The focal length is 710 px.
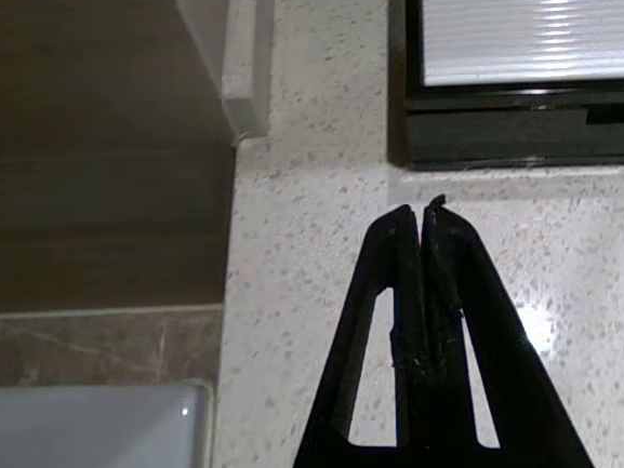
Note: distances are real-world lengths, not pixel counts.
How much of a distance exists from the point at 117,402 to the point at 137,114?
1.009 feet

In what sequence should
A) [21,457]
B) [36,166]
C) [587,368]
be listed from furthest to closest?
[21,457]
[36,166]
[587,368]

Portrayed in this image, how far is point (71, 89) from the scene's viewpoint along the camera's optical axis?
0.360 m

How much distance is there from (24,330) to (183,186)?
31.4 cm

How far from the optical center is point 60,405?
23.72 inches

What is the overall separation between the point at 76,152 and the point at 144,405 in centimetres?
25.9

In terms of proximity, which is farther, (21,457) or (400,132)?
(21,457)

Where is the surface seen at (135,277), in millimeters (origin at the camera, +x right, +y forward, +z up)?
(-146, 588, -36)

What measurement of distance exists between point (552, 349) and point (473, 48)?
0.156m

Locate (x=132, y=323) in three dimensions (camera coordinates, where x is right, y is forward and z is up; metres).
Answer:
(-0.166, 0.658, -0.083)

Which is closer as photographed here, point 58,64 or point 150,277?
point 58,64

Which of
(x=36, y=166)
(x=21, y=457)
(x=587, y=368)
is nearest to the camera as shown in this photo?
(x=587, y=368)

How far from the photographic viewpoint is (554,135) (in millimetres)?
357

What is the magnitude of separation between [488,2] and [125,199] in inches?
10.08

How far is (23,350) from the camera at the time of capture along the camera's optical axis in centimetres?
65.9

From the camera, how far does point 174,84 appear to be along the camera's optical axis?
360 mm

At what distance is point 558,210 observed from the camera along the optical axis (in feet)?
1.215

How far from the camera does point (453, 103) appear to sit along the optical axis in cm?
33.8

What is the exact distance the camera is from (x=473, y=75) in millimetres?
342

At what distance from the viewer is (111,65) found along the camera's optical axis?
345 millimetres

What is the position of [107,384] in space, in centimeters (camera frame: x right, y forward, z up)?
(-18.3, 63.2, -13.4)

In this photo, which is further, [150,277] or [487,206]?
[150,277]

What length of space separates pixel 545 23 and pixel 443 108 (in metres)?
0.073
